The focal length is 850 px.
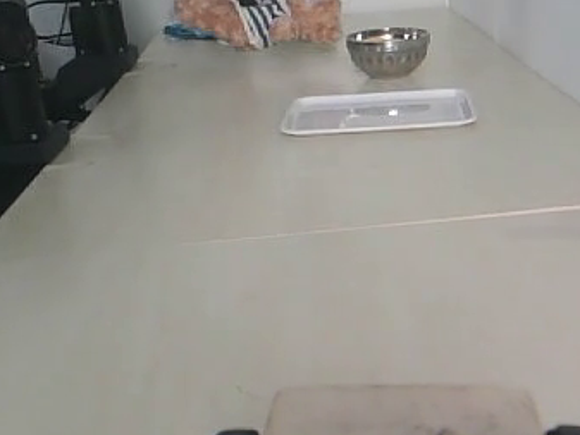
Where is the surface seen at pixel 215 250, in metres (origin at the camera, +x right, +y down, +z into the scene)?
(-0.067, 0.030, 0.790)

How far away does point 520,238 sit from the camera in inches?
28.98

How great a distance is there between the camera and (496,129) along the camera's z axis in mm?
1049

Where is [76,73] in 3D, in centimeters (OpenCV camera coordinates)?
(-37.8, -25.8, 160.3)

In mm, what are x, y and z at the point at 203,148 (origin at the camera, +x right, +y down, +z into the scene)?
(-108, -87, 1104)

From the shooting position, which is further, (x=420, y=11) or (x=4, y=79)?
(x=420, y=11)

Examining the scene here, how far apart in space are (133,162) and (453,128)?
402 millimetres

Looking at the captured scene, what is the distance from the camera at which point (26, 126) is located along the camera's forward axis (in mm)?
1123

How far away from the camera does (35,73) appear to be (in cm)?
112.6

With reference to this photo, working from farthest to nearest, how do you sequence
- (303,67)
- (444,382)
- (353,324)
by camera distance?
(303,67) → (353,324) → (444,382)

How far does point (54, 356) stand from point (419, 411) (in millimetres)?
563

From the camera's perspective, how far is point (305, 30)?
1.650m

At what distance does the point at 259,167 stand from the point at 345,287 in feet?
1.141

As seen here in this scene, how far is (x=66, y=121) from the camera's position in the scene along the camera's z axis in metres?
1.405

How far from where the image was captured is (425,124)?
1.096 meters

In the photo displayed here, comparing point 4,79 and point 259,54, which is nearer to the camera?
point 4,79

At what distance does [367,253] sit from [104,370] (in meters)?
0.249

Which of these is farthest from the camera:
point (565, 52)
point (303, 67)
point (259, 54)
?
point (259, 54)

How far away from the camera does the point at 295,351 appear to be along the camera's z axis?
1.972 ft

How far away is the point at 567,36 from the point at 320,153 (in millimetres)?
392

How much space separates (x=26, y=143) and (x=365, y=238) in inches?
20.89

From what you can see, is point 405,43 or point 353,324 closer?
point 353,324

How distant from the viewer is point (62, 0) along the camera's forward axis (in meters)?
1.687
